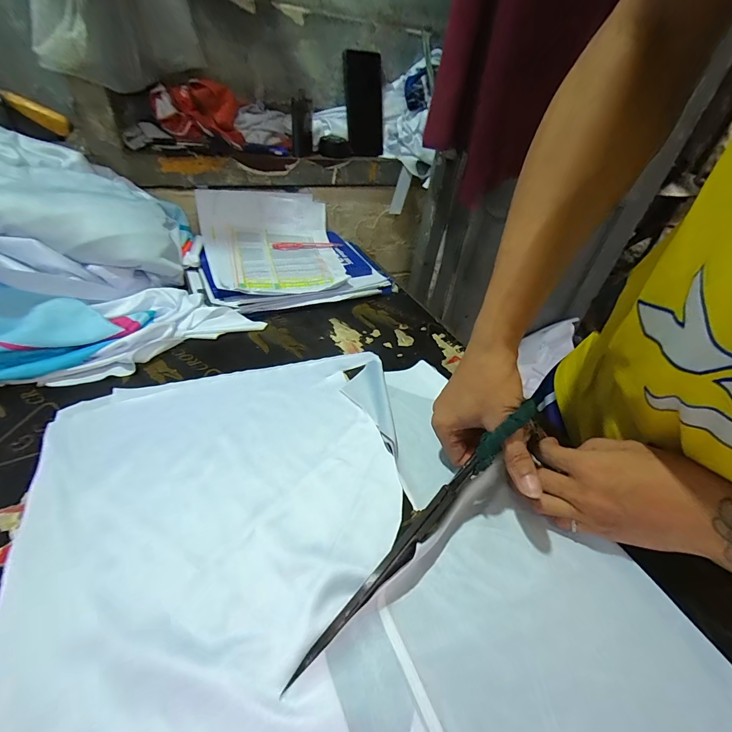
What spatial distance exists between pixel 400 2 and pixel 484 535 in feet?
2.82

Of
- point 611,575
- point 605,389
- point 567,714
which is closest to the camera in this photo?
point 567,714

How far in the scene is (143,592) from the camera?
0.26 meters

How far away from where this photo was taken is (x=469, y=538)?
31.7 cm

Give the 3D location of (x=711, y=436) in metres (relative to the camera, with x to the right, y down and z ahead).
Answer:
(0.223, 0.046, 0.229)

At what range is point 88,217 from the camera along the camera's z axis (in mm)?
440

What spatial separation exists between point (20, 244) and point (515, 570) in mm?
622

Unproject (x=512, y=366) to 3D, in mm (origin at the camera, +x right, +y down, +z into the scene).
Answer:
(128, 0, 310)

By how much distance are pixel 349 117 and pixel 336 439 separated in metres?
0.63

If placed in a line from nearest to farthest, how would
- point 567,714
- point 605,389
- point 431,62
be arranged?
point 567,714 → point 605,389 → point 431,62

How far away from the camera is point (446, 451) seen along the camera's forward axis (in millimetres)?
351

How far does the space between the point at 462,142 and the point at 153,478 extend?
728 mm

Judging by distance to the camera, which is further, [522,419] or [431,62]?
[431,62]

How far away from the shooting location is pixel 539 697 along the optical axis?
0.24 metres

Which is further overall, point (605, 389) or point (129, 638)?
point (605, 389)

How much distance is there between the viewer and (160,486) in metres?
0.32

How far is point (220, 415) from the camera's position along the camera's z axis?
395 millimetres

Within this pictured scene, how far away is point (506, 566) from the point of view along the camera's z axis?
0.986 feet

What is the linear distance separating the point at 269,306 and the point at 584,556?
1.626 ft

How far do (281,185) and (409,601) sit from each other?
676 millimetres

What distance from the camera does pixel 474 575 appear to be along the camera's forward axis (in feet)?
0.96

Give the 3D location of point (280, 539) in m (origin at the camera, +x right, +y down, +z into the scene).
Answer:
(-0.072, 0.146, 0.299)

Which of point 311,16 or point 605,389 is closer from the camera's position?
point 605,389
